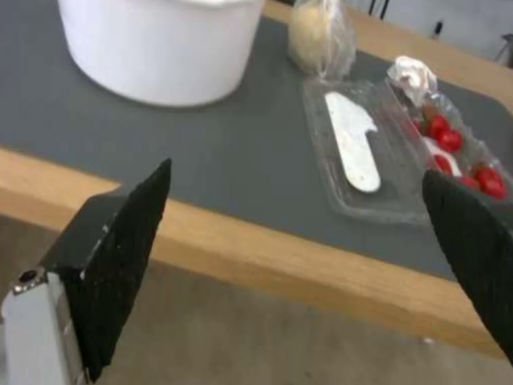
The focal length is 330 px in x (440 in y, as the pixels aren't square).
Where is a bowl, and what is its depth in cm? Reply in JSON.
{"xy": [157, 31], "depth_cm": 25.7}
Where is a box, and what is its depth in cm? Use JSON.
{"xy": [378, 145], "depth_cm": 36.8}
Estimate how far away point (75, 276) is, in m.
0.07
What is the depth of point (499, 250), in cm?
8.3
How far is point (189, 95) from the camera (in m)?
0.31
